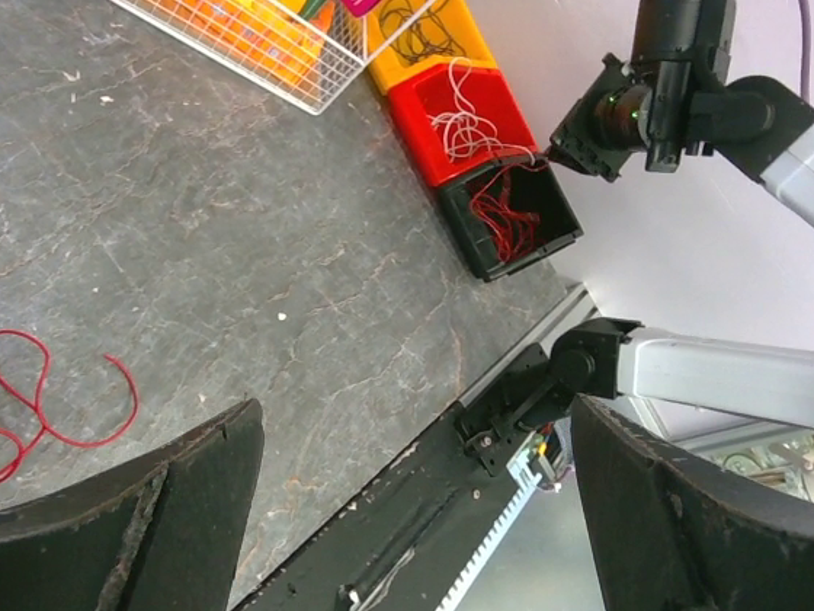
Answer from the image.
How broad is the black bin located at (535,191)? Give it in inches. 4.9
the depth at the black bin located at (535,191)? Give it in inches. 29.0
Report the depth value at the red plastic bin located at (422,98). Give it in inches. 25.3
